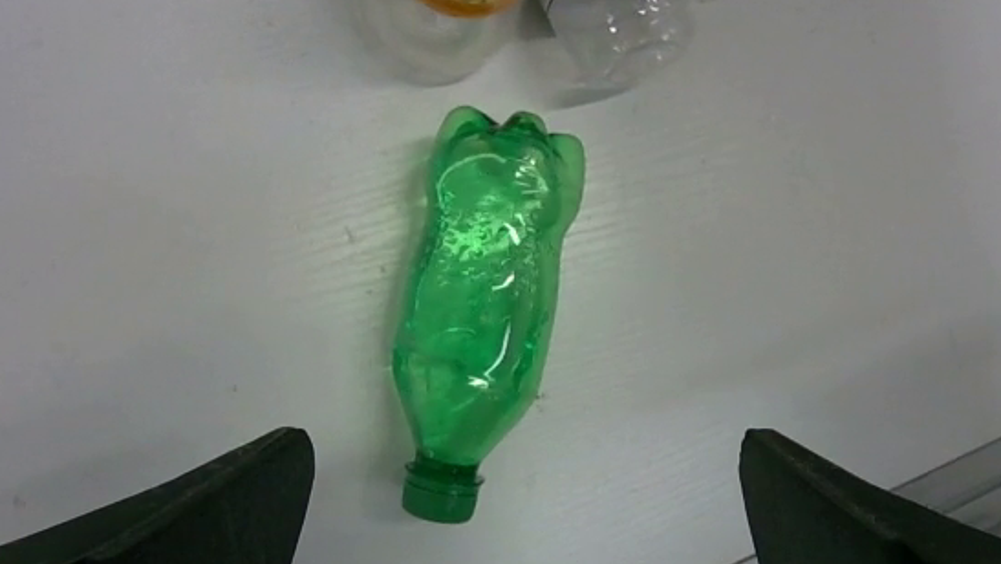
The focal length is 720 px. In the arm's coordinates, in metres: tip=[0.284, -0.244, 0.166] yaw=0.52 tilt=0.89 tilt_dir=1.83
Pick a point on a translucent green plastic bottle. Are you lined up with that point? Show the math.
Translucent green plastic bottle: at (471, 341)
Going straight down, the gripper lands at: (437, 398)
Offset right in the picture ~ 0.013 m
Offset up in the picture ~ 0.021 m
Picture right, in the arm's axes = (cos(yaw), sin(yaw)) = (cos(0.52), sin(0.52)) = (0.868, 0.497)
Picture up, in the arm's axes = (-sin(yaw), cos(yaw)) = (-0.497, 0.868)
Move = offset right * picture right + offset up * picture up = 0.013 * (0.868, 0.497) + 0.021 * (-0.497, 0.868) = (0.001, 0.025) m
Target = tip + move = (0.284, -0.244) + (0.001, 0.025) = (0.285, -0.219) m
Length of the move = sqrt(0.001**2 + 0.025**2) = 0.025 m
Lined up (within 0.02 m)? 0.025 >= 0.02, so no
